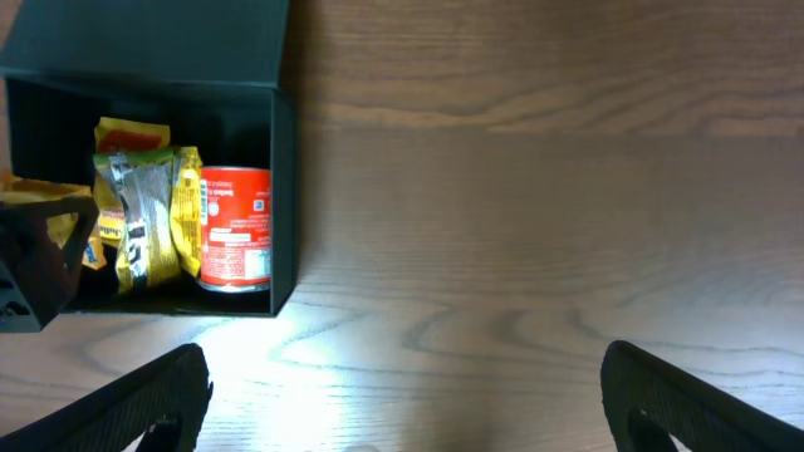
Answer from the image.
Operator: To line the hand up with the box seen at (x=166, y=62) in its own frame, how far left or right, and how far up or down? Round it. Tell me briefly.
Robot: Shift 7 inches to the left and 2 inches up.
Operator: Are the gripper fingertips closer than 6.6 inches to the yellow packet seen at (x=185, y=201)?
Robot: no
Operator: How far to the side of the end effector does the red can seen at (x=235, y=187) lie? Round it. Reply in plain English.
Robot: 5 inches to the left to line up with the red can seen at (x=235, y=187).
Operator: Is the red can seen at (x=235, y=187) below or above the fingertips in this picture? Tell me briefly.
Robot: The red can seen at (x=235, y=187) appears above the fingertips in the picture.
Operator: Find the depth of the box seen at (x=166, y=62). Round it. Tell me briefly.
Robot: Roughly 12 inches from the viewpoint.
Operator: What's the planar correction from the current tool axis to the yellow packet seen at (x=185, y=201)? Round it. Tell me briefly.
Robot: It's 7 inches to the left and 2 inches down.
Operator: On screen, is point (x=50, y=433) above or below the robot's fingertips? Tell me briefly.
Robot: Point (x=50, y=433) appears below the robot's fingertips in the image.
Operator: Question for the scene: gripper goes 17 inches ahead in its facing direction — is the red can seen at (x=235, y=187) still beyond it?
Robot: no
